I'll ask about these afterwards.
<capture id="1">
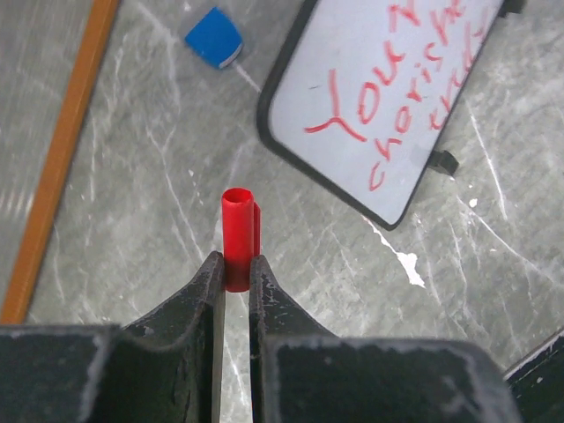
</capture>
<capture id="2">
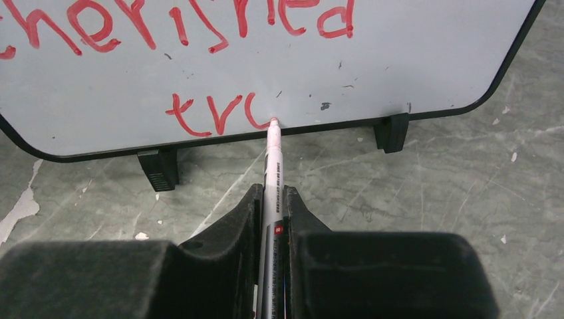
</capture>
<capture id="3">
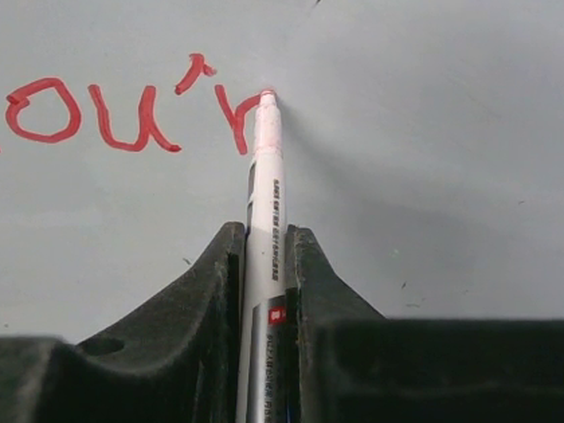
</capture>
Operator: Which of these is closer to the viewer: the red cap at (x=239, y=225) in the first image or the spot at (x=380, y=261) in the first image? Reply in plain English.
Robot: The red cap at (x=239, y=225) in the first image is closer to the camera.
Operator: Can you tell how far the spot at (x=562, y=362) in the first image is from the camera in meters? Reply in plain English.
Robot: Depth: 0.350 m.
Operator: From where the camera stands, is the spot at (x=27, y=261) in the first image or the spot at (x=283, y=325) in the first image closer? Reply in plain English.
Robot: It looks like the spot at (x=283, y=325) in the first image is nearer.
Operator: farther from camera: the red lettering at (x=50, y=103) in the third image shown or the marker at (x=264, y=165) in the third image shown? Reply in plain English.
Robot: I think the red lettering.
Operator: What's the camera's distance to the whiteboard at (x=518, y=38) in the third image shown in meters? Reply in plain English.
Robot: It's about 0.174 m away.
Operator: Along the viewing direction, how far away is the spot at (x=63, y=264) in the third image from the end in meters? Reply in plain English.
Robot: I'd estimate 0.359 m.
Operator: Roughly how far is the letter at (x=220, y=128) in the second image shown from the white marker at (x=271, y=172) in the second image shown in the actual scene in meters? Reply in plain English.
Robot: 0.054 m or so.
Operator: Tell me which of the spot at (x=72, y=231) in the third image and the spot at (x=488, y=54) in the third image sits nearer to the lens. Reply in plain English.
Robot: That's the spot at (x=488, y=54) in the third image.
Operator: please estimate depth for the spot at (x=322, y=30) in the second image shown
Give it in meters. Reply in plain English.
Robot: The depth is 0.145 m.
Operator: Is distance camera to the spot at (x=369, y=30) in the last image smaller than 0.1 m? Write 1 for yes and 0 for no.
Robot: 0
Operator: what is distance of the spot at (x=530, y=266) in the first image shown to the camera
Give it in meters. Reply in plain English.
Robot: 0.356 m, roughly.
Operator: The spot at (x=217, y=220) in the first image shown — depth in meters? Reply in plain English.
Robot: Roughly 0.360 m.
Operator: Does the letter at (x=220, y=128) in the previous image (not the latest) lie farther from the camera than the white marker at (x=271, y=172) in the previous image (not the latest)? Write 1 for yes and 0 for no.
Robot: 1
